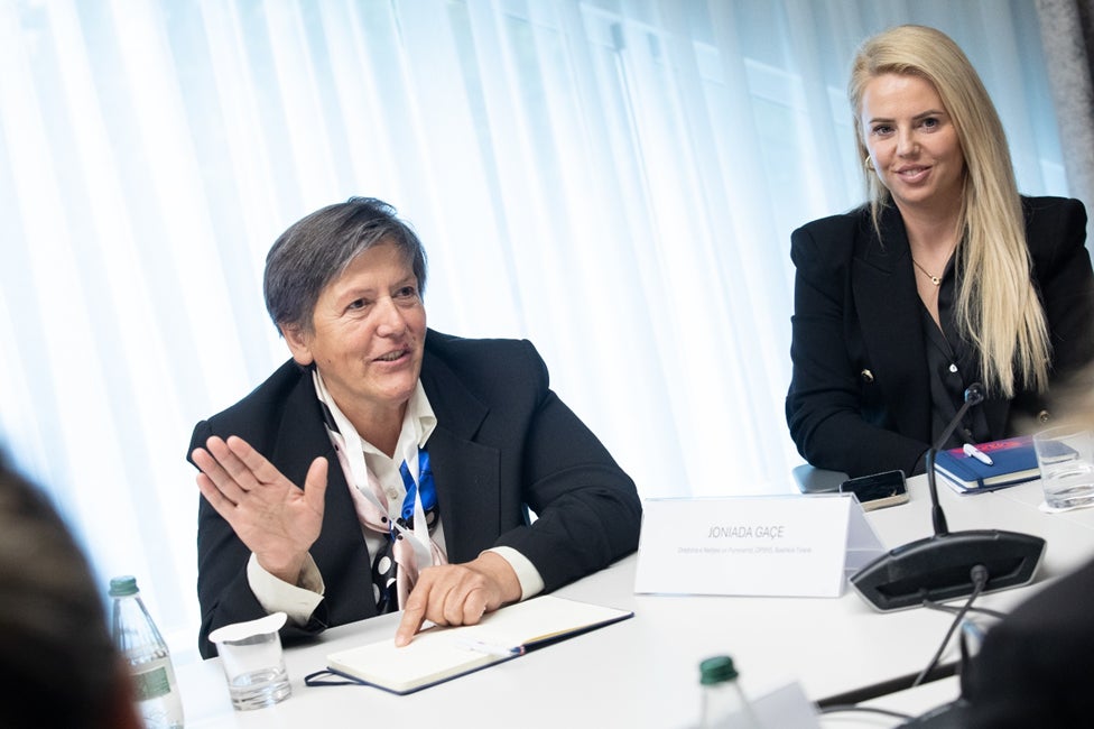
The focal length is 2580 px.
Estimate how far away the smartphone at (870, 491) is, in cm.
293.3
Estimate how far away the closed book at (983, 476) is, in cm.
292.9
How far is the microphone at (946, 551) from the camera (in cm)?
248.6
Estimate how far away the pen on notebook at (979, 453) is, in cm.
296.9
